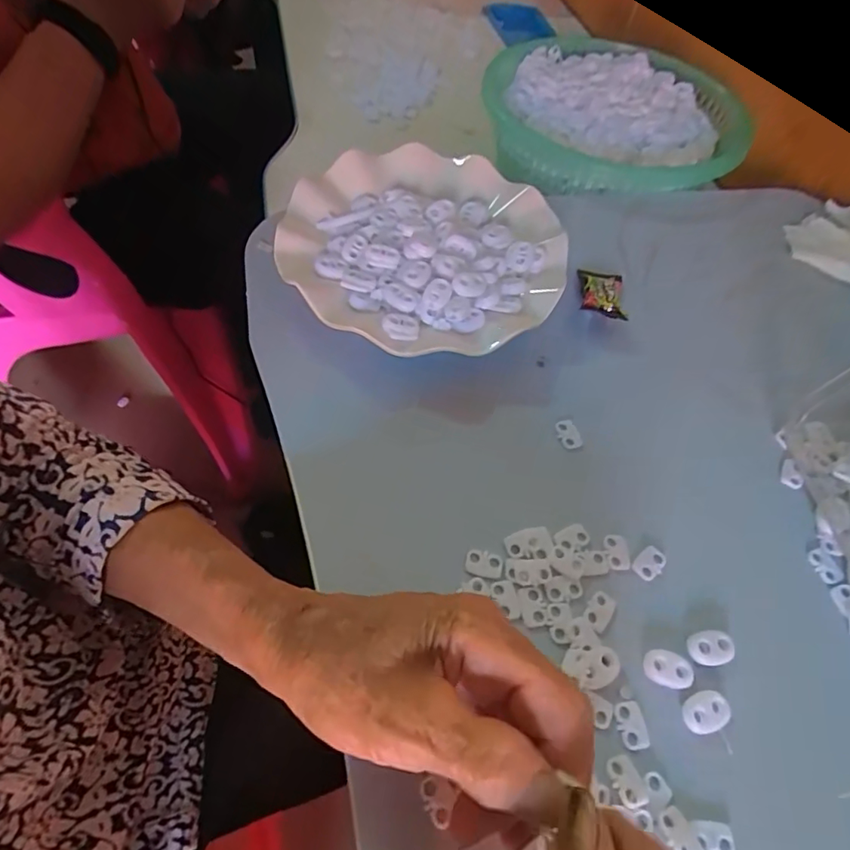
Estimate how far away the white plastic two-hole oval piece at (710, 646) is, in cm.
24.6
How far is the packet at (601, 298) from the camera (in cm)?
35.1
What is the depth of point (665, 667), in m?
0.238
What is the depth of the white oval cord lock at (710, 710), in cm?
23.3
